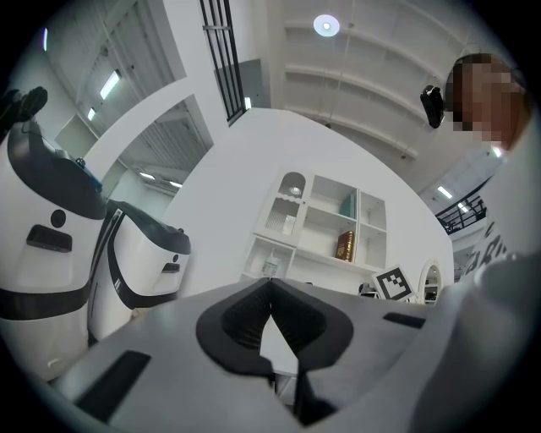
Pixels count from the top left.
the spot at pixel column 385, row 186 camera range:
1.27 meters
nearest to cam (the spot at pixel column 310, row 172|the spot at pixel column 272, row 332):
the spot at pixel column 272, row 332
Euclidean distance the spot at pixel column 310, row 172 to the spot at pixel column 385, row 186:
1.14 meters
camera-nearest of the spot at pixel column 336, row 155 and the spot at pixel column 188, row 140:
the spot at pixel column 336, row 155
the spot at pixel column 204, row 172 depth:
1.45 meters
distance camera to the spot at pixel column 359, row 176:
1.33 meters
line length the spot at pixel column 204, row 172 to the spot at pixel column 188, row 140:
1.34 meters
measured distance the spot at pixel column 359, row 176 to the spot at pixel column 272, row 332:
1.80 meters
